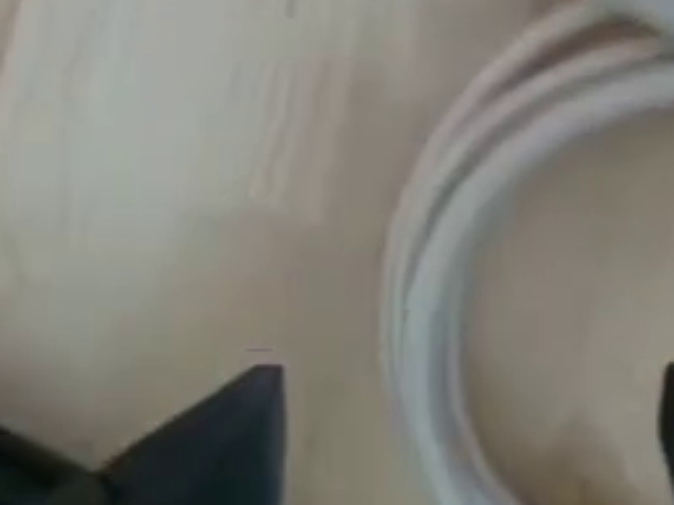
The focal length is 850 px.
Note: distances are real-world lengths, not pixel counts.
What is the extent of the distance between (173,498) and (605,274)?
0.121 m

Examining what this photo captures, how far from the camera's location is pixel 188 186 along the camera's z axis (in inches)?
7.28

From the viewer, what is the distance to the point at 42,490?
194 mm

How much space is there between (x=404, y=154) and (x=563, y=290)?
0.142 feet

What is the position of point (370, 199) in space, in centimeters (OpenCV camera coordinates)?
(0.7, -1.1, 17.6)

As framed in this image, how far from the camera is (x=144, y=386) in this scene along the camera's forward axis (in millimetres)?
203

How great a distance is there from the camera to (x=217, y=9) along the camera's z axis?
0.171 meters

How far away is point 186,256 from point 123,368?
3.4 cm

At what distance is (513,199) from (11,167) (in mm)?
112

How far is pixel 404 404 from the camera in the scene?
182 mm

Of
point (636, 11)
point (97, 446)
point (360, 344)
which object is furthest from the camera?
point (97, 446)

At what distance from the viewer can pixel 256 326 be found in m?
0.192

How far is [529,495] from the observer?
0.189 meters

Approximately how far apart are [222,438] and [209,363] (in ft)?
0.376

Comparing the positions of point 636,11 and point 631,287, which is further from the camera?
point 631,287

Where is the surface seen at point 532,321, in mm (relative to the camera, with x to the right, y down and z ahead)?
(41, 15, 176)

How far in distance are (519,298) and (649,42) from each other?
5.8cm

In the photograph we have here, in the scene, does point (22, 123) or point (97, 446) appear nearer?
point (22, 123)

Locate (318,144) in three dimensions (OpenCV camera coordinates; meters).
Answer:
(-0.003, -0.022, 0.175)

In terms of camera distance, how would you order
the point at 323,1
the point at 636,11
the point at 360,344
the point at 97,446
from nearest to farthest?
the point at 636,11 → the point at 323,1 → the point at 360,344 → the point at 97,446

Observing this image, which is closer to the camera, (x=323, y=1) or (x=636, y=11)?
(x=636, y=11)

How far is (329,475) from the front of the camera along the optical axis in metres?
0.199

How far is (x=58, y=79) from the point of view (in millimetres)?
184
